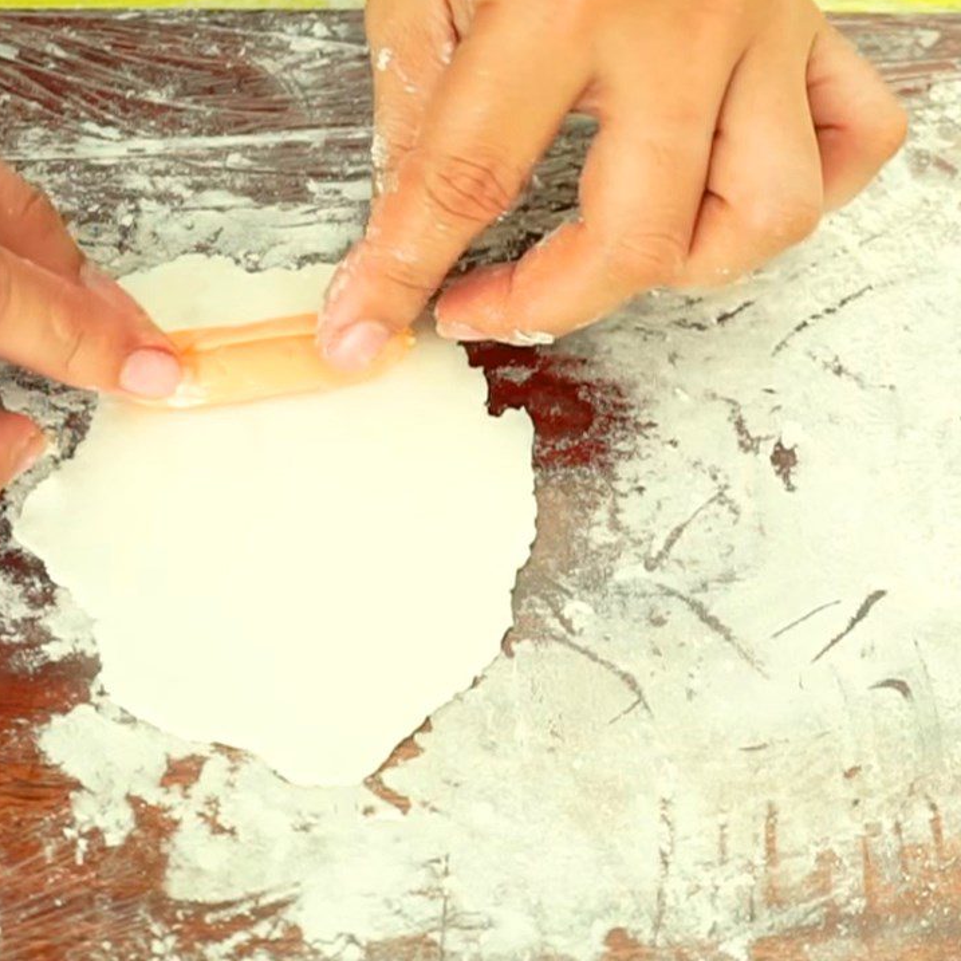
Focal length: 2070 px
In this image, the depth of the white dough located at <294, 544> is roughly 390 mm.
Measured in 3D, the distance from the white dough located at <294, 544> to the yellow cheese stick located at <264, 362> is 35 mm.
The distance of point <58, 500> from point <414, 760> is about 84 mm.
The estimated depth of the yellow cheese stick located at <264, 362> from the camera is 391 mm.
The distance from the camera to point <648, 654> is 388 mm.
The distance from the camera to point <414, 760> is 380 mm.
